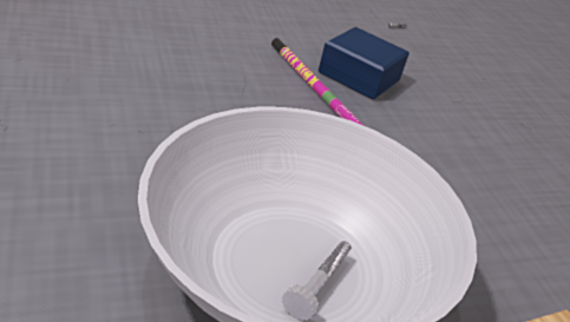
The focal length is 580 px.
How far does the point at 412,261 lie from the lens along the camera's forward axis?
252 mm

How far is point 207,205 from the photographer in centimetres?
26.1

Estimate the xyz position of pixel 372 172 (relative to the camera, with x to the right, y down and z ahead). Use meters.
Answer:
(0.042, 0.006, 0.282)

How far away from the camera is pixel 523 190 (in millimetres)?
341

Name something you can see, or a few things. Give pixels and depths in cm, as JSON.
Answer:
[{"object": "block", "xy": [362, 61], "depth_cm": 38.3}, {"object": "pen", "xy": [314, 81], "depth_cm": 38.3}, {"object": "bowl", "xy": [288, 216], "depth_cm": 27.8}, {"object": "bolt", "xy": [303, 297], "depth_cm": 22.2}]

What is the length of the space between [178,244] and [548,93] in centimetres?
34.4

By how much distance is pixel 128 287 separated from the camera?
0.234 m

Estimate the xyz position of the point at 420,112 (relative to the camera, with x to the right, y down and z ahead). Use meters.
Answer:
(0.091, -0.032, 0.391)

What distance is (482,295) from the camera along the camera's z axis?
0.873ft

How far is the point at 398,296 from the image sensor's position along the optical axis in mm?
239

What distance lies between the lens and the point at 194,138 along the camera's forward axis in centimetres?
25.8

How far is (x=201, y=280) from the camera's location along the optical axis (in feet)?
0.749
